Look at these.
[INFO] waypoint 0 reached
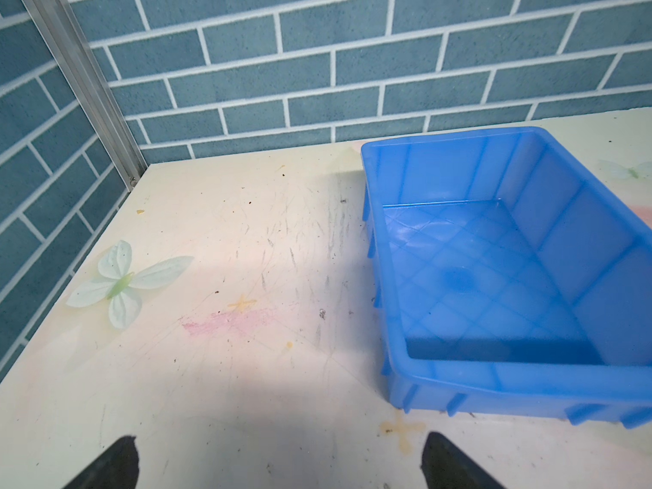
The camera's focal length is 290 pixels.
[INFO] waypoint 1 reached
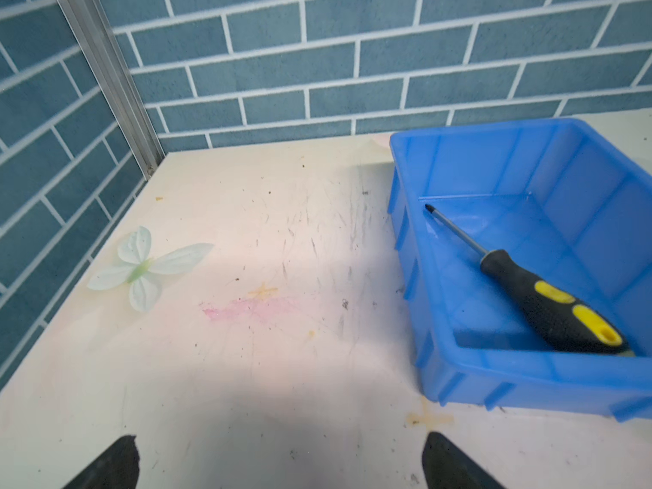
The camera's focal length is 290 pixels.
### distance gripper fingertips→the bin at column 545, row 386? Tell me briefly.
My estimate: 4.2 inches.

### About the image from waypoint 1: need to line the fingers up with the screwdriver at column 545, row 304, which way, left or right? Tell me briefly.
My answer: right.

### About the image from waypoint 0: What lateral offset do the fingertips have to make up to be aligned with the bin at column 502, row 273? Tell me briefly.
6.4 inches to the right, approximately.

